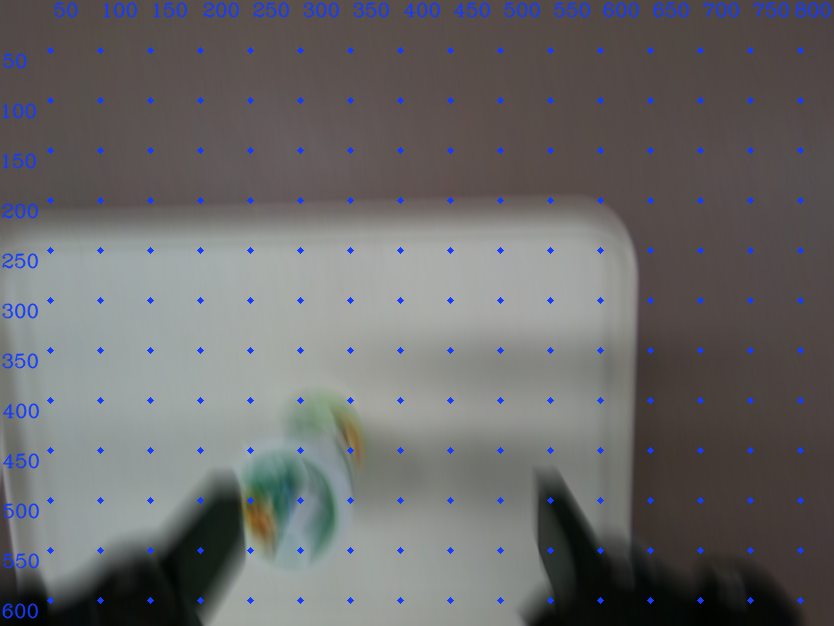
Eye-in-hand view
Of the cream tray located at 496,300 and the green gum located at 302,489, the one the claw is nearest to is the green gum.
